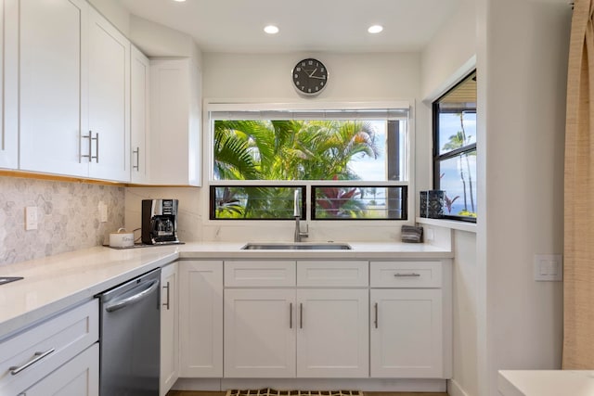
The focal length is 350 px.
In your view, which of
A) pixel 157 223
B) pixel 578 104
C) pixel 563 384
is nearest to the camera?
pixel 563 384

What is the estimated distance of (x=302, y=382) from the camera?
231cm

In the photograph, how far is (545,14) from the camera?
1351 millimetres

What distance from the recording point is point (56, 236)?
6.62 feet

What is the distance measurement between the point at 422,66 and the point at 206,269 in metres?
2.28

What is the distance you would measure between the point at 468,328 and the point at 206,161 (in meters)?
2.22

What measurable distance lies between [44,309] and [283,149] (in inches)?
85.5

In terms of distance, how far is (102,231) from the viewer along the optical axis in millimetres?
2471

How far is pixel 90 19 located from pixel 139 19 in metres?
0.52

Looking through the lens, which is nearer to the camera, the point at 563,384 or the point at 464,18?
the point at 563,384

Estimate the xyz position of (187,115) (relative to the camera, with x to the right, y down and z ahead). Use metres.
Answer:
(-0.81, -0.61, 2.55)

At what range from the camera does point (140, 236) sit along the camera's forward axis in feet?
9.03

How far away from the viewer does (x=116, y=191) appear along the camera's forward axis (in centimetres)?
268

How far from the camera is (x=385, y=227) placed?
2.85 m

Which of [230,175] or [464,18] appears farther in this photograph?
[230,175]

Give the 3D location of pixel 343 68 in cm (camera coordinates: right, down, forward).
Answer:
(38, -107, 284)

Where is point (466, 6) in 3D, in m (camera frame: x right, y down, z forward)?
(1.01, -1.14, 2.06)

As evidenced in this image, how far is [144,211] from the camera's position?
254 cm

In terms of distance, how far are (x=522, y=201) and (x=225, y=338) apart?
6.03 ft

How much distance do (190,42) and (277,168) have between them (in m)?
1.17

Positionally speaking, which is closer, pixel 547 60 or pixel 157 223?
pixel 547 60

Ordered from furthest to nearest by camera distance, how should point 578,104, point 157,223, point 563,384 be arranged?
point 157,223 → point 578,104 → point 563,384

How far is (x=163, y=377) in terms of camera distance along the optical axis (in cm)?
201
